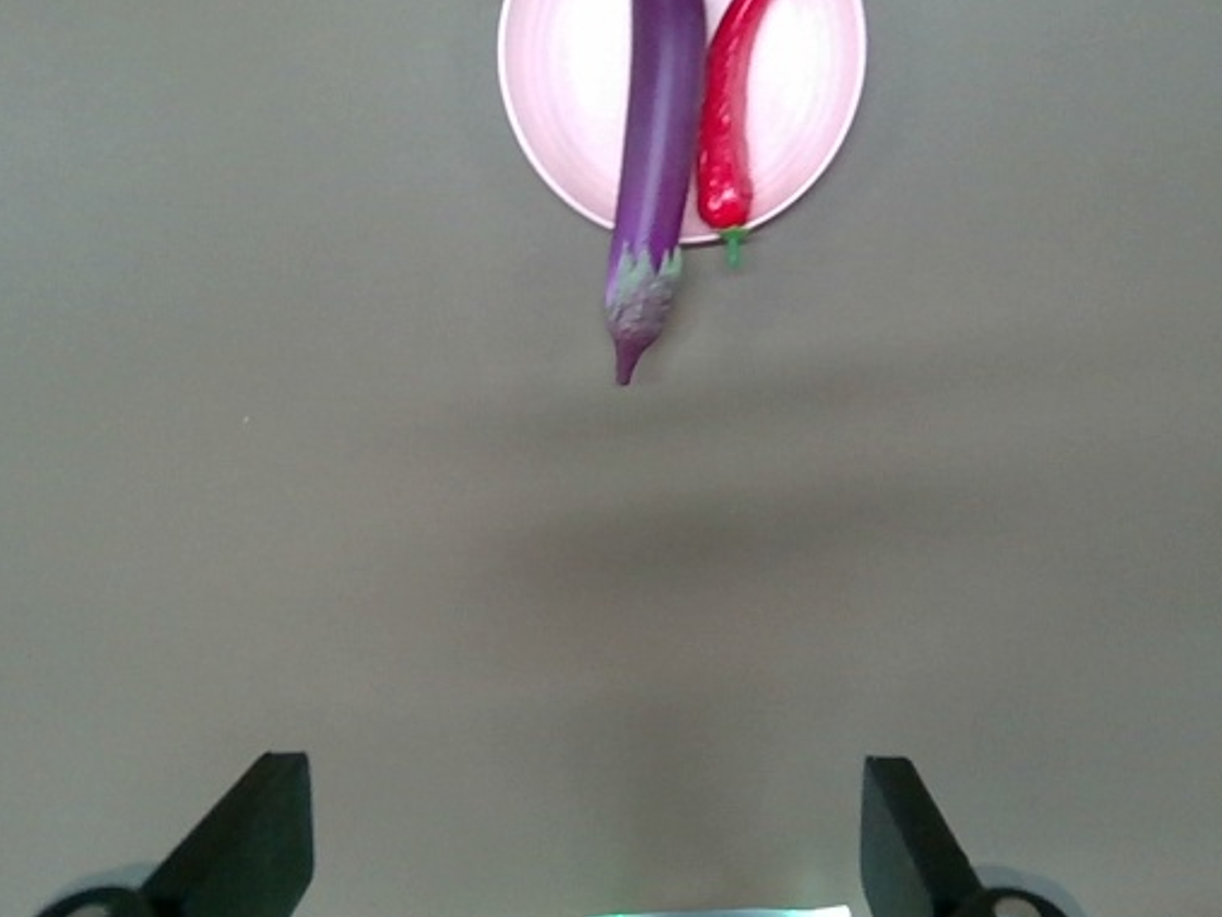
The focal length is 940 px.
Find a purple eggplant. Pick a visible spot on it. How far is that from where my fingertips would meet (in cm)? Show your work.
Where the fingertips would meet: pixel (591, 777), depth ≈ 16.4 cm
Purple eggplant: pixel (667, 90), depth ≈ 47.7 cm
Ahead = object depth - fingertip depth = 47.7 - 16.4 = 31.3 cm
Right of the fingertips ≈ 1.9 cm
Down from the fingertips ≈ -23.3 cm
Straight-line distance = √(ahead² + right² + down²) = √(31.3² + 1.9² + (-23.3)²) = 39.1 cm
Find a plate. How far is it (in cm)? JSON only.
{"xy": [564, 27], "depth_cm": 51.7}
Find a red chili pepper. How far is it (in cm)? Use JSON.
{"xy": [725, 191], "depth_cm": 50.5}
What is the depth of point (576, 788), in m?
0.646
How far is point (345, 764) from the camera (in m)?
0.656
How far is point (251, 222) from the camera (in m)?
0.563
